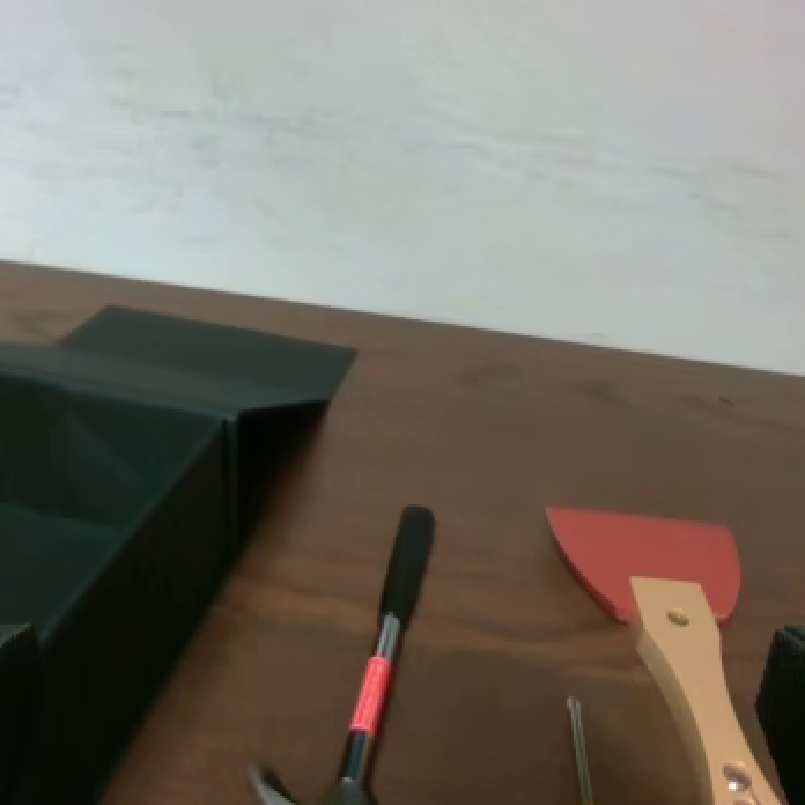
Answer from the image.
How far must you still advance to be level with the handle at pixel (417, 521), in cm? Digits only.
25.9

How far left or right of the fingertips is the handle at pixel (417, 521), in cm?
right: 0.8

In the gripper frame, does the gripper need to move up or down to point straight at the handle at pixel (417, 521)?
down

